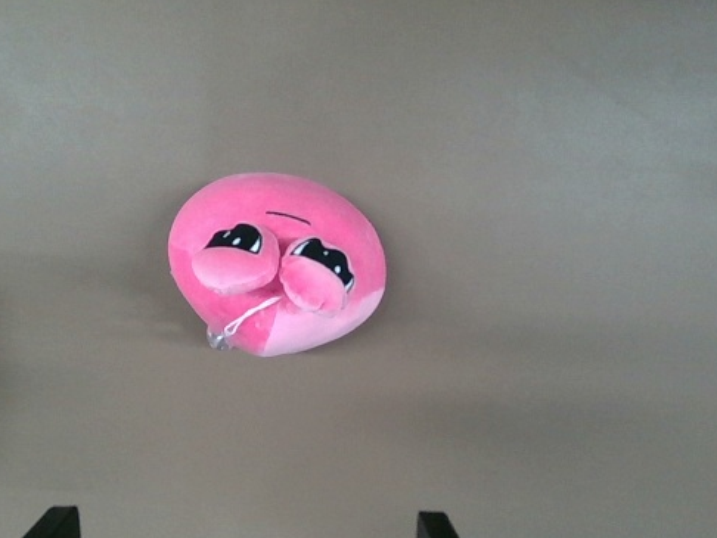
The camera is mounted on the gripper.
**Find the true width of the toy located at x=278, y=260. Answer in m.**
roughly 0.160 meters

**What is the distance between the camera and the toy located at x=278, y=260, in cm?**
roughly 39.9 centimeters

